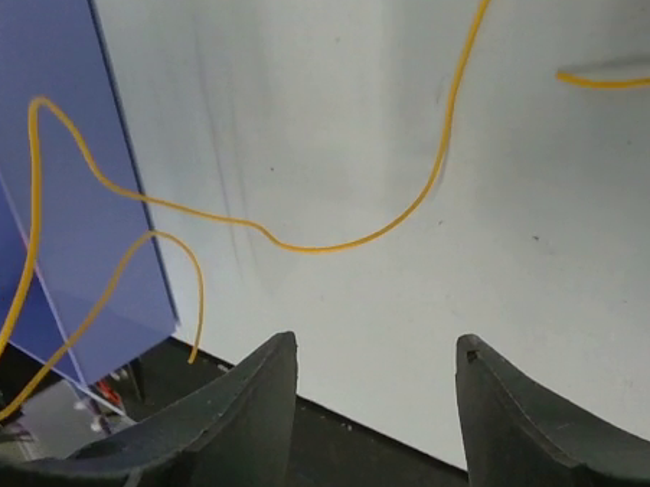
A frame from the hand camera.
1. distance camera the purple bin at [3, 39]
Around 258 millimeters.
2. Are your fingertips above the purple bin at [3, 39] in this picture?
No.
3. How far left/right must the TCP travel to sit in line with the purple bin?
For the purple bin: 173 millimeters to the left.
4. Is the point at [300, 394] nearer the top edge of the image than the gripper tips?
No.
